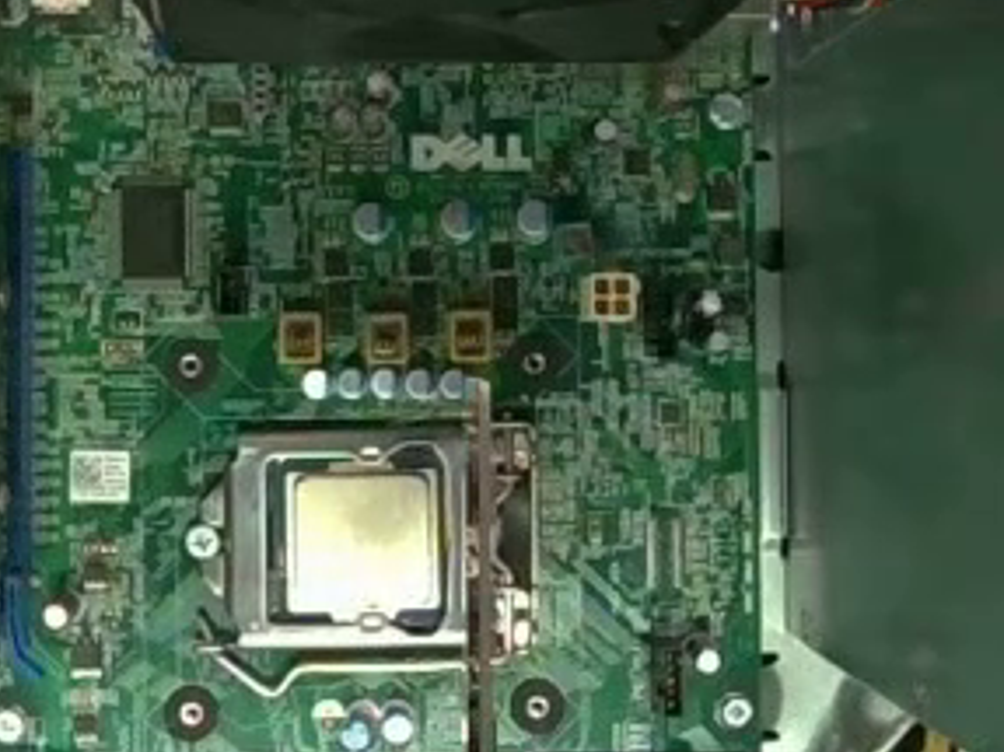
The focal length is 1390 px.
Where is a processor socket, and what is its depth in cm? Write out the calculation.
Location: (348, 522)
Edge pixels: (346, 431), (346, 648)
Apparent size = 648 - 431 = 217 px
Real size ≈ 4.6 cm
Distance = focal length · real size / apparent size = 1390 · 4.6 / 217 = 29.5 cm
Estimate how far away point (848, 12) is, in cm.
27.2
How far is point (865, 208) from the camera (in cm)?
26.5
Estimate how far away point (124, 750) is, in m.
0.299
